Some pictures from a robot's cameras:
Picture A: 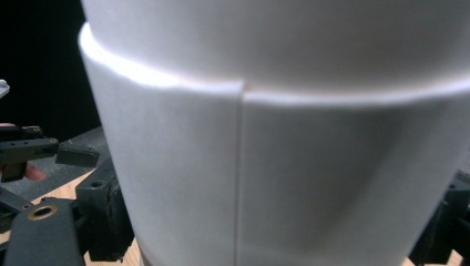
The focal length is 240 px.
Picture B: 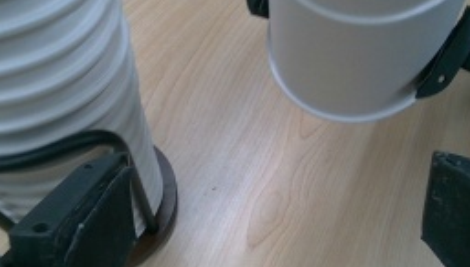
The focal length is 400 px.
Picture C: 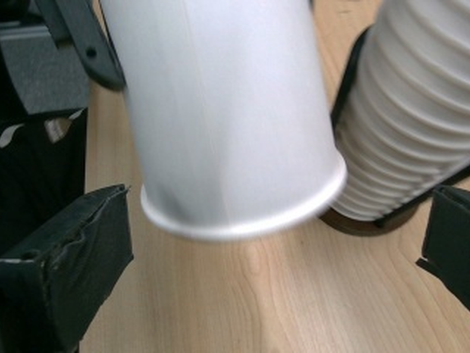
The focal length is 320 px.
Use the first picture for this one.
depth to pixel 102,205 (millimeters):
69
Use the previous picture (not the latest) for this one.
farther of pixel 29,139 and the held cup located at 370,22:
pixel 29,139
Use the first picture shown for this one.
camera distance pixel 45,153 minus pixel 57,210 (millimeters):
190
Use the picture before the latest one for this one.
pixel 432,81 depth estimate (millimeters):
146
